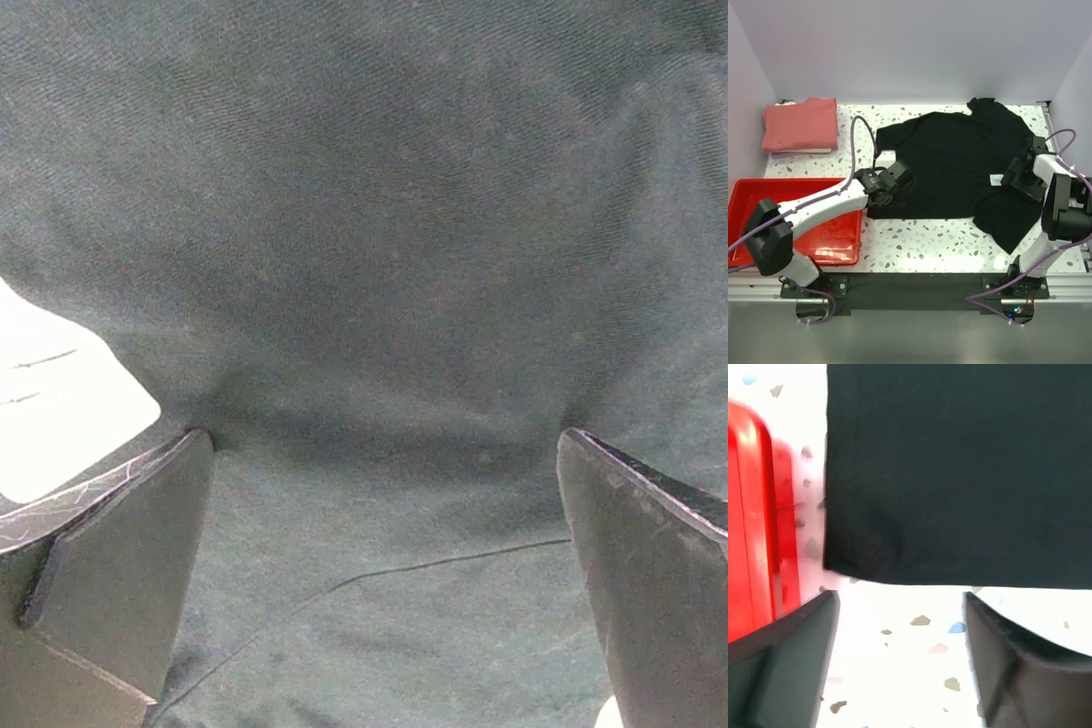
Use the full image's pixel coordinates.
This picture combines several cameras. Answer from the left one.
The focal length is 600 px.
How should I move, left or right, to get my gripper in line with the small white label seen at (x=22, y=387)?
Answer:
Left
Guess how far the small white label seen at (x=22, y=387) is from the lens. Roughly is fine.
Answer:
14 cm
